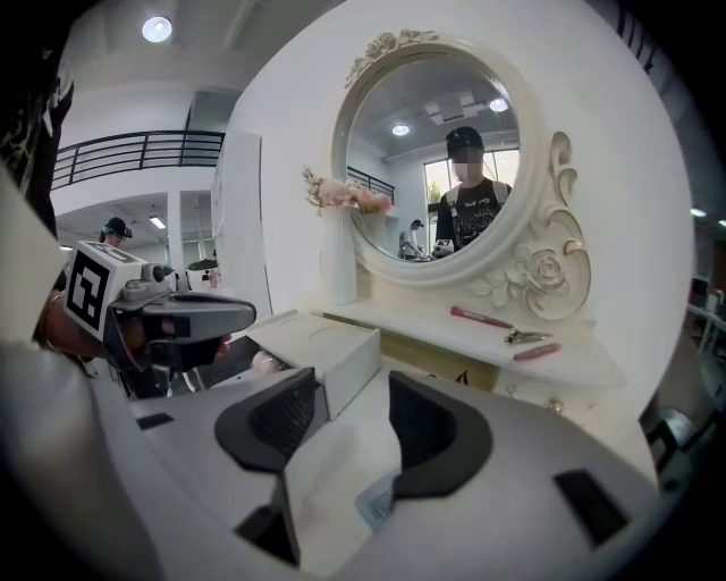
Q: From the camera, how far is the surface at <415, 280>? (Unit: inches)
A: 13.9 inches
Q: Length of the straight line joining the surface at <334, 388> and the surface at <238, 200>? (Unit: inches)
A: 48.0 inches
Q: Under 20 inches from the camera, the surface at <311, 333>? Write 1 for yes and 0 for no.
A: 1
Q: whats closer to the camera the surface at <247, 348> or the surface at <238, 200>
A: the surface at <247, 348>
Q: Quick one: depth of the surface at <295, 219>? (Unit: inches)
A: 26.7 inches
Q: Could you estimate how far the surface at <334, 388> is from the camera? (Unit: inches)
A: 7.7 inches
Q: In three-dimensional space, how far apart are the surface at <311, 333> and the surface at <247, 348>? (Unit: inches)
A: 5.9 inches
